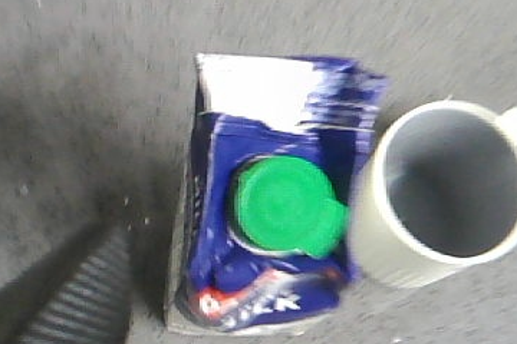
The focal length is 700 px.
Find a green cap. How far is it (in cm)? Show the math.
Location: (287, 209)
Edge pixels: (235, 196), (346, 213)
Size in pixels = sqrt((346 - 235)^2 + (213 - 196)^2) = 112 px
Physical size: about 3.8 cm
Depth = focal length * physical size / size in pixels = 700 * 3.8 / 112 = 23.8 cm
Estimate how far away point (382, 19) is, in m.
0.493
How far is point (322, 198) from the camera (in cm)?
23.3
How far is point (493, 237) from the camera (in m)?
0.357
